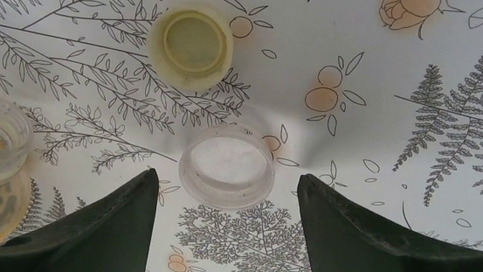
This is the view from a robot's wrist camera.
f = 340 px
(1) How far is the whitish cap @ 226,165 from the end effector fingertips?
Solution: 1.0 cm.
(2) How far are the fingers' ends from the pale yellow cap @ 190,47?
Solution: 5.7 cm.
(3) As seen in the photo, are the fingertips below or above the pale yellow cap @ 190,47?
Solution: Below.
